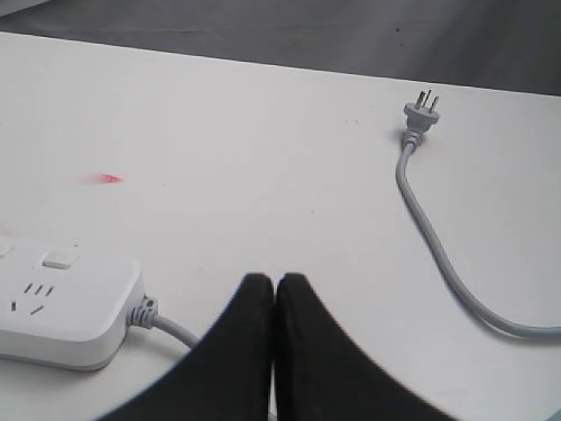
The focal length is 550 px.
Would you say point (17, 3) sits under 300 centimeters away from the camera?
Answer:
Yes.
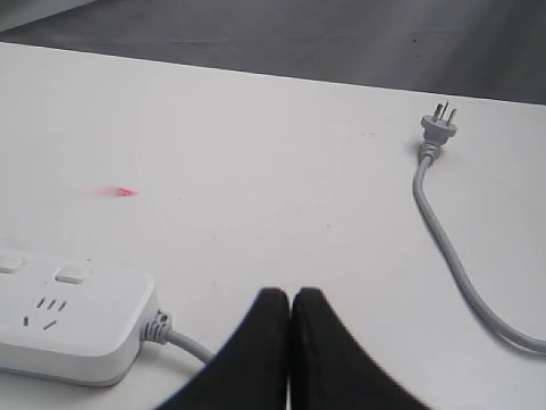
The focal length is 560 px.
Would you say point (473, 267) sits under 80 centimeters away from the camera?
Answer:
Yes.
